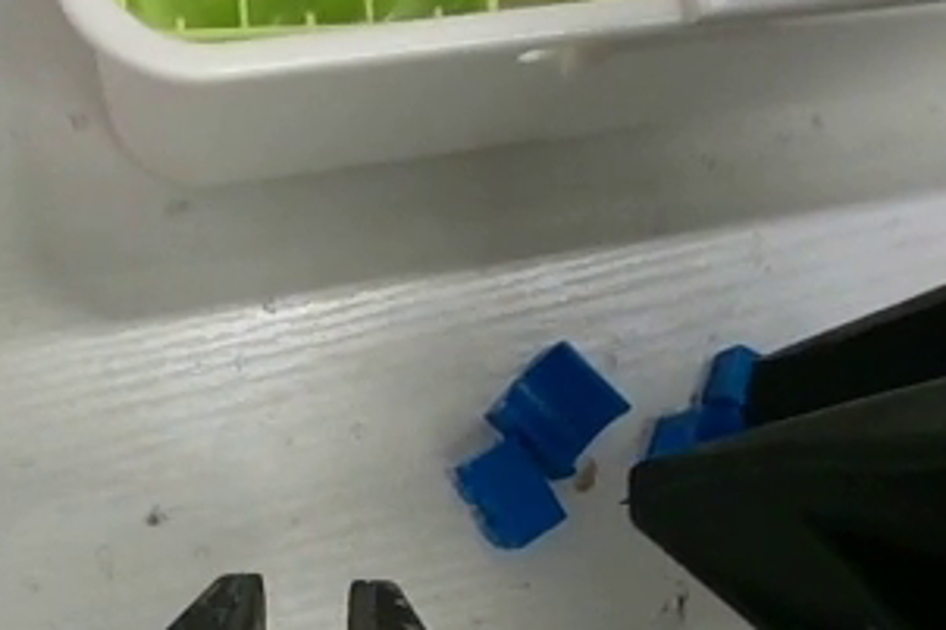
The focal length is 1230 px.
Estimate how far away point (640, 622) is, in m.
0.203
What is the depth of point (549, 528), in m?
0.193
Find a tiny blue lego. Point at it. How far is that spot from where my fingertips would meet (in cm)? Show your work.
Where the fingertips would meet: pixel (322, 605), depth ~ 14.9 cm
Tiny blue lego: pixel (499, 484), depth ~ 19.3 cm
Ahead = object depth - fingertip depth = 19.3 - 14.9 = 4.4 cm
Right of the fingertips ~ 2.6 cm
Down from the fingertips ~ -1.4 cm
Distance = sqrt(ahead**2 + right**2 + down**2) = sqrt(4.4**2 + 2.6**2 + (-1.4)**2) = 5.3 cm
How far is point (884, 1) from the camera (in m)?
0.153
